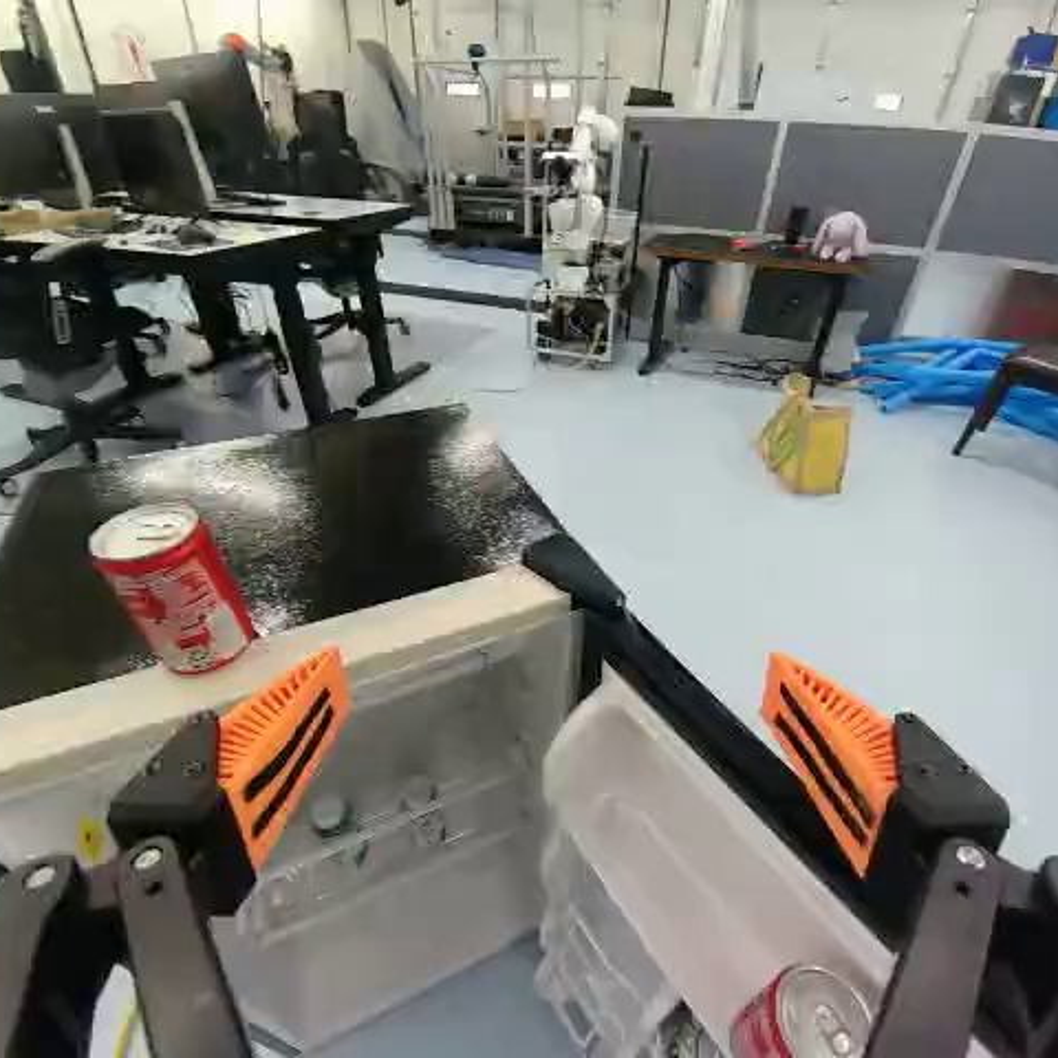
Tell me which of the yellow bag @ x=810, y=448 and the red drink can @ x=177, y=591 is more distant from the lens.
the yellow bag
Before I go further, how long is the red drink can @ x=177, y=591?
approx. 11.0 centimetres
